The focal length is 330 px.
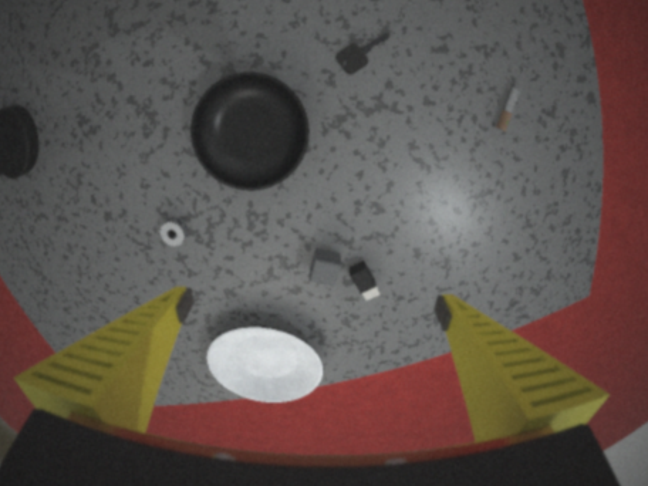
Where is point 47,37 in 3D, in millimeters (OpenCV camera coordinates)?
(-296, -218, 212)

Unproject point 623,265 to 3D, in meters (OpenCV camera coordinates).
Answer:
(1.470, 0.120, 1.139)

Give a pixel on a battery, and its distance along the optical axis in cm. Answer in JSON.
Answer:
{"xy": [508, 108], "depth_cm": 25.7}

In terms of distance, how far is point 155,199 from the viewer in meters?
0.306

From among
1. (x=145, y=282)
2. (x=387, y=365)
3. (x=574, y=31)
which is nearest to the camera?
(x=574, y=31)

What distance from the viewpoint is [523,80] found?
0.825ft

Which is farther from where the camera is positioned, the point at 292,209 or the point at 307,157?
the point at 292,209

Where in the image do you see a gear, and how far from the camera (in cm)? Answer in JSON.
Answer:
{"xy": [171, 235], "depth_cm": 31.9}

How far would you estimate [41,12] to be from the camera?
19.5 cm

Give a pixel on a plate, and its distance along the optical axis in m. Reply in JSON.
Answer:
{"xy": [265, 364], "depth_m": 0.413}

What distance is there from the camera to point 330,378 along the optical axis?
0.434 m

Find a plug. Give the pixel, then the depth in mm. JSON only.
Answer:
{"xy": [364, 280], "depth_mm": 333}

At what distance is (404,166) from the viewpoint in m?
0.295

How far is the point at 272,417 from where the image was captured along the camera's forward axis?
1.533 meters

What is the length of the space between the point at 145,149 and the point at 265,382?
33.5 cm

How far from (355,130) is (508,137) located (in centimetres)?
15.5

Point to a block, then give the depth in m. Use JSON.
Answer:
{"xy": [324, 267], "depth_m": 0.315}

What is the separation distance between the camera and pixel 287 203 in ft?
1.023

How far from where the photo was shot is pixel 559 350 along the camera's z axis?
138.1 cm

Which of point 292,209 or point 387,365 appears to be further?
point 387,365

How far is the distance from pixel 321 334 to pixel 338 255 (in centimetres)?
11.8

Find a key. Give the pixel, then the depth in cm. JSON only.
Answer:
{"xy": [357, 54], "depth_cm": 24.5}

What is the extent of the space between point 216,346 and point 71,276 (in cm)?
22.6
